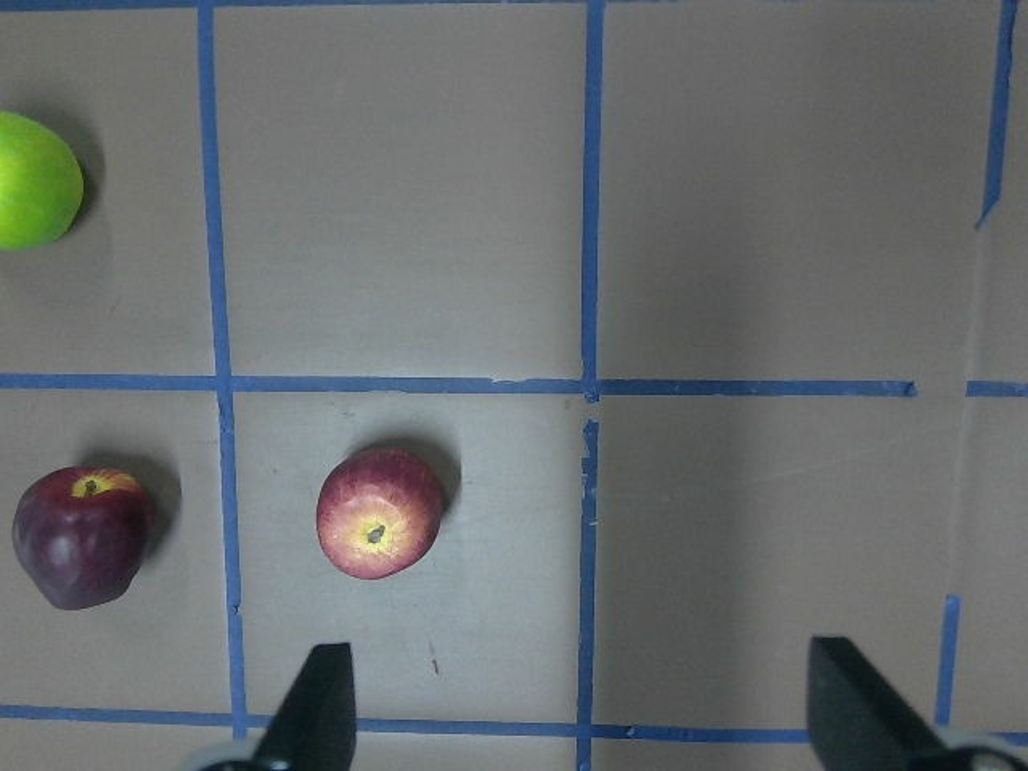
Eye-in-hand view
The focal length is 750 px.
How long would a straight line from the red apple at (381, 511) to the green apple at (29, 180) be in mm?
265 mm
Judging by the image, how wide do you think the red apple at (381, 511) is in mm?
71 mm
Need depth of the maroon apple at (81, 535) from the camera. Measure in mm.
424 mm
